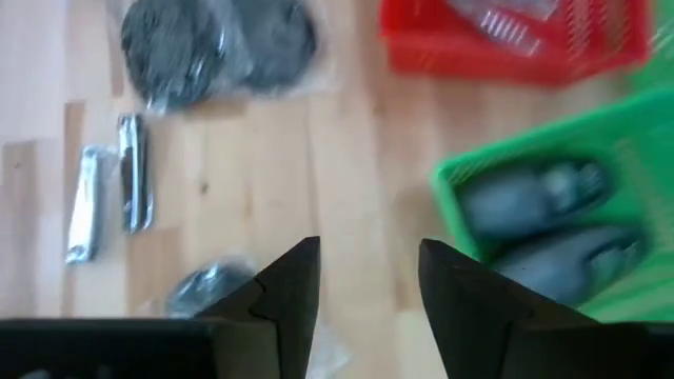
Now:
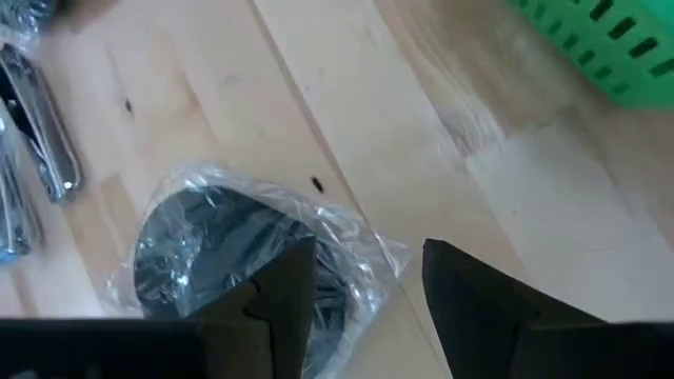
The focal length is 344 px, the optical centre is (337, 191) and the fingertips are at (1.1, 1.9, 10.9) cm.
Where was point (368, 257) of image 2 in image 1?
[325, 349]
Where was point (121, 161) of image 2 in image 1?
[184, 223]
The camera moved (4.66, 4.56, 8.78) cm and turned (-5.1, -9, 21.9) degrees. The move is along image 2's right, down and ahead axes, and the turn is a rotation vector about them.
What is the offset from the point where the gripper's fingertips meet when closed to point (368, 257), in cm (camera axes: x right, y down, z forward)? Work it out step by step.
Match in image 1: (325, 349)
Lens distortion: small
Corrected for the turn = (325, 349) rotated by (5.1, 9, -21.9) degrees = (431, 300)
Shift in x = 431 - 368 = 63 px
Pixels from centre = 431 - 337 = 94 px
Depth = (focal length * move right - pixels from centre * move ahead) / shift = (344 * 4.66 - 94 * 8.78) / 63 = (1603.04 - 825.32) / 63 = 777.72 / 63 = 12.3 cm
Right of the camera = (x - centre x) * depth / focal length = (368 - 337) * 12.3 / 344 = 1.1 cm
Down from the camera = (y - centre y) * depth / focal length = (257 - 191) * 12.3 / 344 = 2.4 cm
Offset = (right, down, depth) - fingertips = (1.1, 2.4, 12.3) - (1.1, 1.9, 10.9) = (0.0, 0.5, 1.4) cm
If I closed now, would that point be between the fingertips? maybe
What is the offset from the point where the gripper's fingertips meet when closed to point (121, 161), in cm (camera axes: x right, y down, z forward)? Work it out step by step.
Match in image 1: (184, 223)
Lens distortion: small
Corrected for the turn = (184, 223) rotated by (5.1, 9, -21.9) degrees = (261, 234)
Shift in x = 261 - 121 = 140 px
Pixels from centre = 261 - 337 = -76 px
Depth = (focal length * move right - pixels from centre * move ahead) / shift = (344 * 4.66 - (-76) * 8.78) / 140 = (1603.04 - (-667.28)) / 140 = 2270.32 / 140 = 16.2 cm
Right of the camera = (x - centre x) * depth / focal length = (121 - 337) * 16.2 / 344 = -10.2 cm
Down from the camera = (y - centre y) * depth / focal length = (161 - 191) * 16.2 / 344 = -1.4 cm
Offset = (right, down, depth) - fingertips = (-10.2, -1.4, 16.2) - (1.1, 1.9, 10.9) = (-11.3, -3.3, 5.3) cm
If I closed now, would that point be between the fingertips? no
